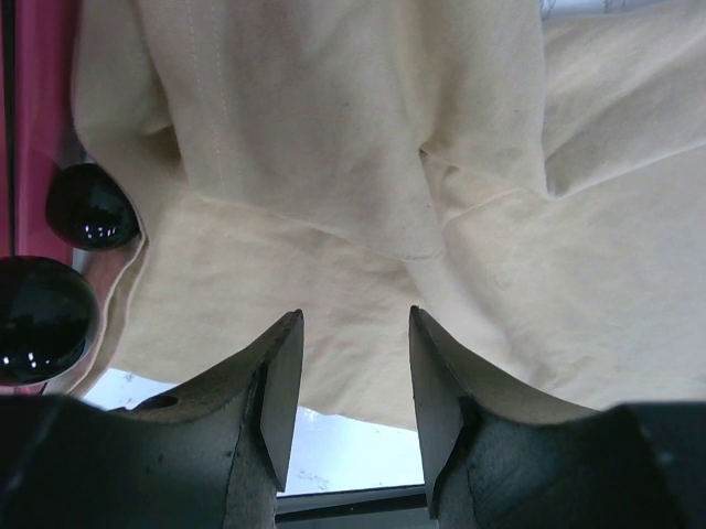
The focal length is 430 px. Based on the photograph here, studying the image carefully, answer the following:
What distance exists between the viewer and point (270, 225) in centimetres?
20.7

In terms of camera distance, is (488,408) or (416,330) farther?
(416,330)

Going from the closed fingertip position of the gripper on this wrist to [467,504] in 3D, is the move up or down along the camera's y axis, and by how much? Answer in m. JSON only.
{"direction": "down", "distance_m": 0.021}

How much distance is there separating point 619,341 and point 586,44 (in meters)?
0.23

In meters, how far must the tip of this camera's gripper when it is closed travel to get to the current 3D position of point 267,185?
0.06

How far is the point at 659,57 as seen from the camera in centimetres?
20.1

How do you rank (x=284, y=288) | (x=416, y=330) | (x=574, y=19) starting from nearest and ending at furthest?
(x=416, y=330) → (x=574, y=19) → (x=284, y=288)

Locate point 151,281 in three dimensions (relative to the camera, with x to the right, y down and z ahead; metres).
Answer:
(-0.101, 0.008, 0.210)

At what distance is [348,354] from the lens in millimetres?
268

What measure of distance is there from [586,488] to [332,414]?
0.28 meters

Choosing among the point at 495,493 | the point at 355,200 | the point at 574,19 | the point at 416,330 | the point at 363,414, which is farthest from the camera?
the point at 363,414

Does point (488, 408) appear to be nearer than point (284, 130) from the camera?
Yes

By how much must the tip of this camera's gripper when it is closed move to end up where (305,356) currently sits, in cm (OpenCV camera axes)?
(-3.1, 3.6, 11.2)

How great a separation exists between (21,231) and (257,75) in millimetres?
89

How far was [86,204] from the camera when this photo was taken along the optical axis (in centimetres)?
14.2

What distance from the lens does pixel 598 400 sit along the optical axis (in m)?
0.36

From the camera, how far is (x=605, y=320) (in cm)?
30.4

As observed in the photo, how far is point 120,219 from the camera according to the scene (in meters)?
0.15

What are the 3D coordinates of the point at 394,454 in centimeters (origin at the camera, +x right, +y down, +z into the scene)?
(2.8, 15.1, 34.5)

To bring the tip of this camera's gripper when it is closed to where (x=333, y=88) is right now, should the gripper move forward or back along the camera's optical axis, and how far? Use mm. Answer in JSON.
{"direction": "back", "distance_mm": 24}

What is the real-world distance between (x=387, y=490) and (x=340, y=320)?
0.695 ft

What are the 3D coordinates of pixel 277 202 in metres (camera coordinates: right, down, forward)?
(-0.031, -0.024, 0.165)

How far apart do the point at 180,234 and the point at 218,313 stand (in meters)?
0.05

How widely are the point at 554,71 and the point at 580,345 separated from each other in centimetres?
20.4

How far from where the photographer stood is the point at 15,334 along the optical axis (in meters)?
0.09

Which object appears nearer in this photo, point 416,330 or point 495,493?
point 495,493

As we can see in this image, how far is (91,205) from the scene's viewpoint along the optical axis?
142 millimetres
